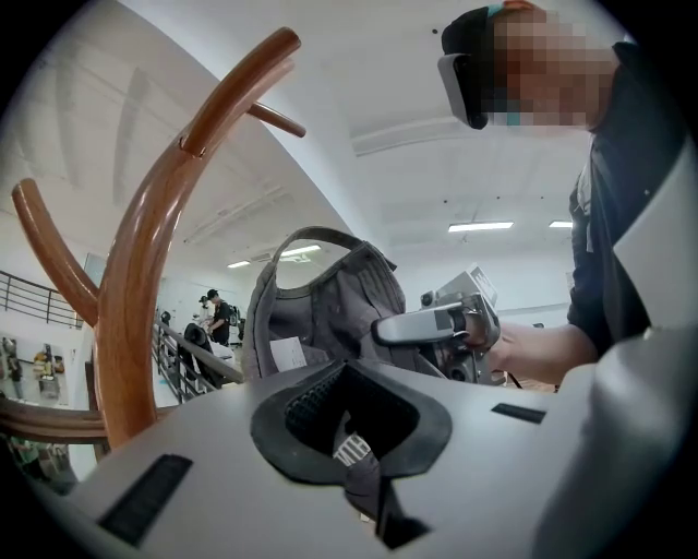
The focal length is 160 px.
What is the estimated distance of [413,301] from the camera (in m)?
3.792

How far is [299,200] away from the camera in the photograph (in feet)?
3.626

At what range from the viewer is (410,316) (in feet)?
0.453

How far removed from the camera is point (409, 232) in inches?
143.54

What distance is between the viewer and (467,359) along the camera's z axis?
0.139 meters

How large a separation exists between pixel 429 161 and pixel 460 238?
2.272 metres

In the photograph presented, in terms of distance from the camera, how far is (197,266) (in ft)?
13.757

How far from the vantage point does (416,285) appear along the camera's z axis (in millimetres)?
3848

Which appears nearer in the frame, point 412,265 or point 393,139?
point 393,139

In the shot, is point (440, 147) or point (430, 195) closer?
point (440, 147)

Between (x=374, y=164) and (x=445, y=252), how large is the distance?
109.26 inches

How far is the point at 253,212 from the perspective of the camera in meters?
3.065

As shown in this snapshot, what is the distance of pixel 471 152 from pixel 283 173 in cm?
256.7

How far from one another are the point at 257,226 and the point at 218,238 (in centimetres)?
166.1

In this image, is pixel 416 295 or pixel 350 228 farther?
pixel 416 295

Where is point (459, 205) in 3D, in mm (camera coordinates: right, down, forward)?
(2161, -1431, 2657)

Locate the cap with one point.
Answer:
(316, 300)

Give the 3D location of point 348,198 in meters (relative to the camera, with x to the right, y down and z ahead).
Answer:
(0.011, -0.821, 1.550)
